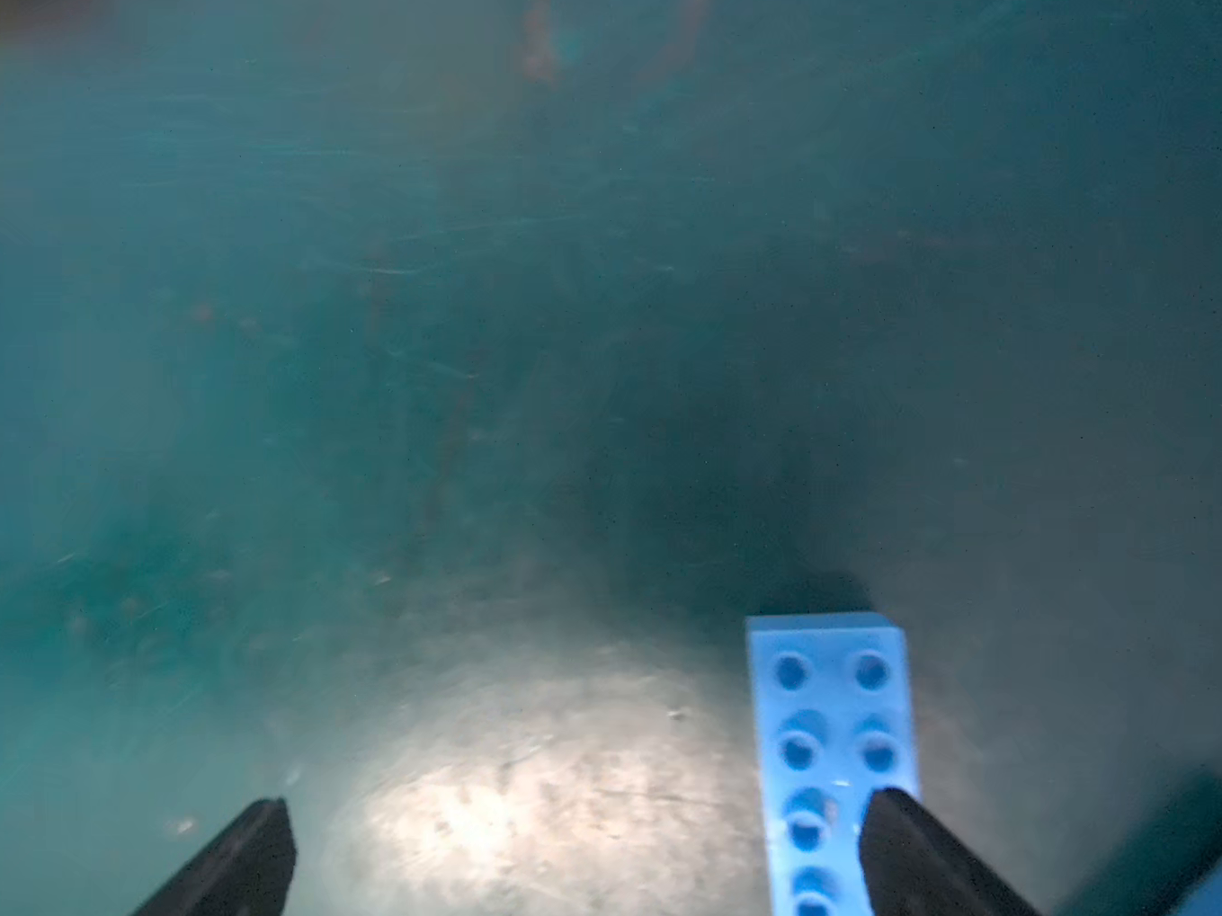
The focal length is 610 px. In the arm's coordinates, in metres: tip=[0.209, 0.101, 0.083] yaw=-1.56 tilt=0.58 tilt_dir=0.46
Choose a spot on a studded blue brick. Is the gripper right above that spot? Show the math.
Studded blue brick: at (827, 735)
Where the gripper would land: (621, 700)
Error right in the image: about 0.049 m
Error up in the image: about 0.000 m
Image right, in the arm's axes = (cos(yaw), sin(yaw)) = (cos(-1.56), sin(-1.56)) = (0.011, -1.000)
Image up, in the arm's axes = (-sin(yaw), cos(yaw)) = (1.000, 0.011)
Move = error right * image right + error up * image up = 0.049 * (0.011, -1.000) + 0.000 * (1.000, 0.011) = (0.001, -0.049) m
New position = tip + move = (0.209, 0.101) + (0.001, -0.049) = (0.210, 0.052) m
Length of the move = sqrt(0.001^2 + (-0.049)^2) = 0.049 m
Lined up (within 0.02 m)? 0.049 >= 0.02, so no
